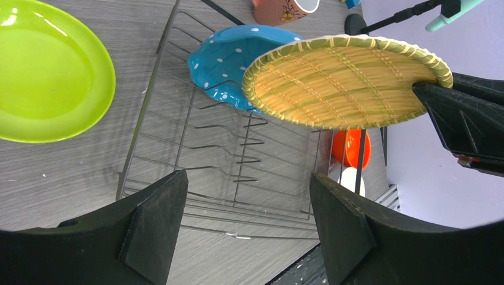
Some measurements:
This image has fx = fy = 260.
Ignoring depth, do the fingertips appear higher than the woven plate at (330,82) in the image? Nope.
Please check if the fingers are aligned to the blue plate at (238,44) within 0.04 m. Yep.
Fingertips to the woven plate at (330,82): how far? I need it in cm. 14
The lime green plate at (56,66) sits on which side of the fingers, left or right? left
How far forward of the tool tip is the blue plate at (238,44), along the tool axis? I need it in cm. 19
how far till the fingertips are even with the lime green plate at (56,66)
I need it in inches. 7
